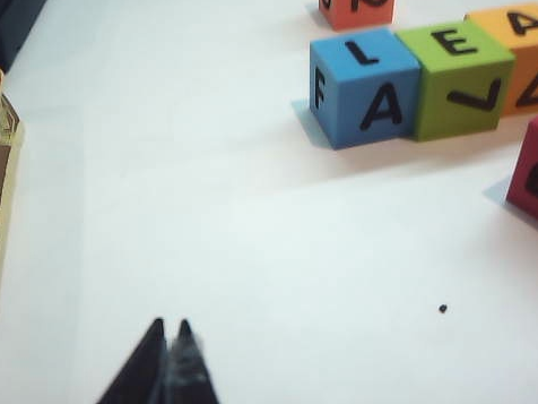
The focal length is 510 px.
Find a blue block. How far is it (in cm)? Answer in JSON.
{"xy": [364, 72], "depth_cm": 29.0}
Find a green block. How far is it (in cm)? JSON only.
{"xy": [467, 67], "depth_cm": 28.5}
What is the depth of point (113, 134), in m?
0.354
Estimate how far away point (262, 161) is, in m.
0.316
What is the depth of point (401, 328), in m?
0.220
